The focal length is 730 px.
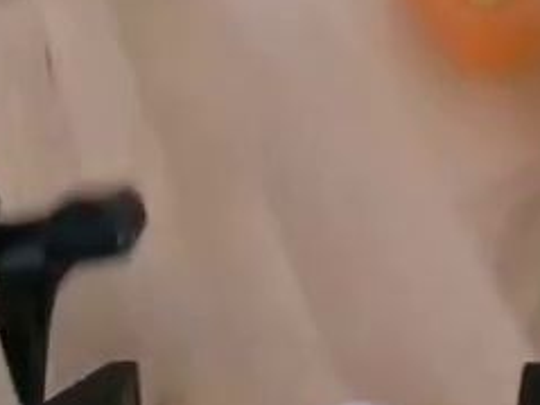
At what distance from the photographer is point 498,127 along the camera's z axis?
0.42 metres

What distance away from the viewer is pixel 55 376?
1.310ft

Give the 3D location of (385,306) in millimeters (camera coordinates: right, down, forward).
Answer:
(61, 55, 384)

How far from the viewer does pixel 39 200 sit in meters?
0.45

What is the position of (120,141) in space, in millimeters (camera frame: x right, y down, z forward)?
(-93, -37, 464)

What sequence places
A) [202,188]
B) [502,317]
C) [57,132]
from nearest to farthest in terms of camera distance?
[502,317], [202,188], [57,132]

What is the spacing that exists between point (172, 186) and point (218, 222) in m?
0.04

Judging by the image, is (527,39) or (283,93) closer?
(527,39)

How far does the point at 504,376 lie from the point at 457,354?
0.03m

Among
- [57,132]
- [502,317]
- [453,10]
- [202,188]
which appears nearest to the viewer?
[502,317]

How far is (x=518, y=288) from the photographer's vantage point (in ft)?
1.23

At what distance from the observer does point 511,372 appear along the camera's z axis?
0.36 meters

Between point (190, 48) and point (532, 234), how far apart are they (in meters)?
0.24

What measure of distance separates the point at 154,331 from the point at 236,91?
0.16m

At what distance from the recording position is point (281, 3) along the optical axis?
0.49 m

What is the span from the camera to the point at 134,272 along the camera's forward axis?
1.375 feet

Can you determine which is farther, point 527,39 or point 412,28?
point 412,28

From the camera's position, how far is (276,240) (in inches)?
16.23

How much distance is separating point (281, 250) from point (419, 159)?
0.09 metres

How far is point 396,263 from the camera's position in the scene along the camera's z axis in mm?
394

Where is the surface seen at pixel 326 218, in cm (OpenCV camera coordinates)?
(3.1, 0.9, 41.3)

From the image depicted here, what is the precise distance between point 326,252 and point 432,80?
0.12m

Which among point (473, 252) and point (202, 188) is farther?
point (202, 188)
